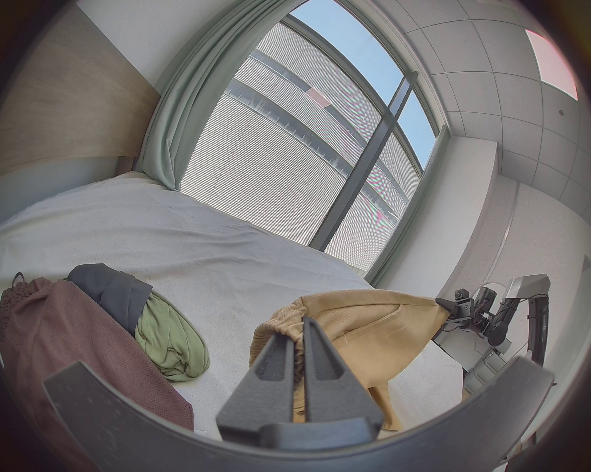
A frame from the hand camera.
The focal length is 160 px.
the spot at pixel (286, 125) z distance from camera: 107.2 cm.
sensor-to-spot at pixel (435, 163) distance: 167.1 cm.
the spot at pixel (272, 90) z distance from camera: 91.4 cm.
